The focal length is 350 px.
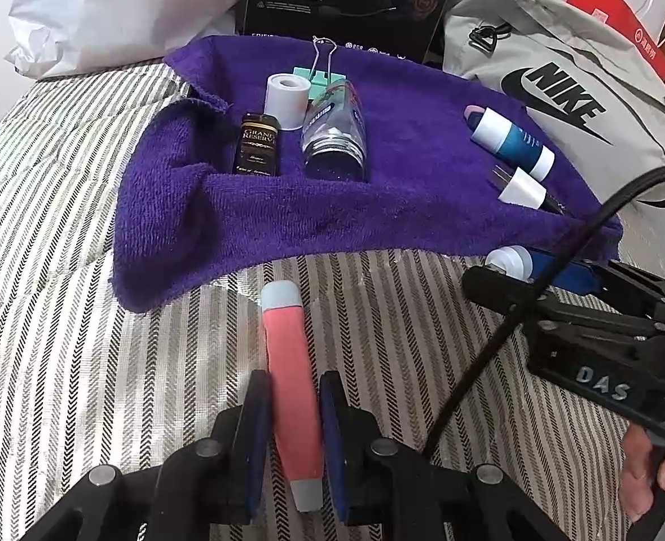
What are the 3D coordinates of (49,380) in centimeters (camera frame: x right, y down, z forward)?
(-10.9, 4.2, 9.6)

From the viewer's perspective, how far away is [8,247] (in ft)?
0.399

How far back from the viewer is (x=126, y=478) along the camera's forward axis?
6.2 cm

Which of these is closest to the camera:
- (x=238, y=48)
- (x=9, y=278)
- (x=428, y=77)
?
(x=9, y=278)

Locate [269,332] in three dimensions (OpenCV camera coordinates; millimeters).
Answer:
(-23, 23, 126)

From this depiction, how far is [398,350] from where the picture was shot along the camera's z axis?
0.482 ft

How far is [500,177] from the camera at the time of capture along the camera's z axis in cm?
22.9

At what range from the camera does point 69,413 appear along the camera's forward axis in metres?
0.093

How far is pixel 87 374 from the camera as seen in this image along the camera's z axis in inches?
4.08

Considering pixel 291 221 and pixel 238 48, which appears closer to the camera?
pixel 291 221

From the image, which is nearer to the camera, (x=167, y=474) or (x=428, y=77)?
(x=167, y=474)

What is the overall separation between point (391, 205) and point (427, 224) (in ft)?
0.081

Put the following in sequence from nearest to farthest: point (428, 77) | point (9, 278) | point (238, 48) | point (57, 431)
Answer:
point (57, 431), point (9, 278), point (238, 48), point (428, 77)

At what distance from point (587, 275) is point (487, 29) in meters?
0.323

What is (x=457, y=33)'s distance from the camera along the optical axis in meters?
0.327

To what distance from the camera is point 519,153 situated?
0.258 meters

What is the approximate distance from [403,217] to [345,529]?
0.433 feet

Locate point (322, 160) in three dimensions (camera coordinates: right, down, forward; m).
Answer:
(-0.004, -0.055, 0.167)

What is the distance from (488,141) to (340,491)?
0.954 ft

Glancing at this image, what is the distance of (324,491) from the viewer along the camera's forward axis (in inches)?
4.08

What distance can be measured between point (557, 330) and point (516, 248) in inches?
3.38

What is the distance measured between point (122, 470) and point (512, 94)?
0.456 meters
